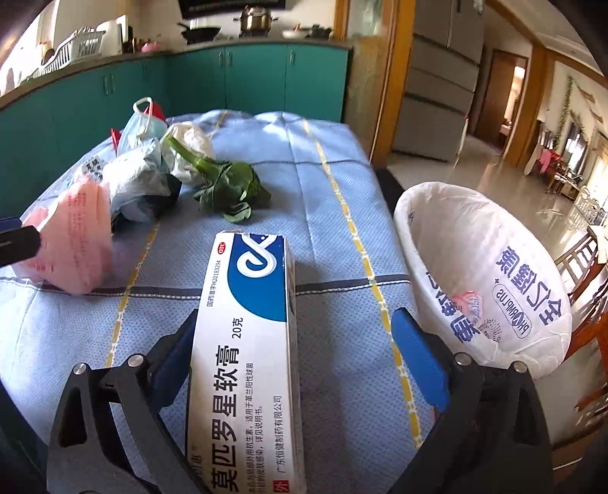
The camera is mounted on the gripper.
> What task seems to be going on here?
Clearing items off the table, probably into the bin
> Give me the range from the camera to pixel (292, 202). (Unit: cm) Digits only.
19.5
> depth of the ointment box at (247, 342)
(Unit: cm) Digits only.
8.6
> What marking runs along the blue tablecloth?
Yellow dashed-looking stripes and dark lines
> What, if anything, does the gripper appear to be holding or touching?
Apparently a white and blue box with Chinese writing
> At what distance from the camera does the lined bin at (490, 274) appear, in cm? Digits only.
28.9
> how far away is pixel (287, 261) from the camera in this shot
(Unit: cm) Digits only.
12.1
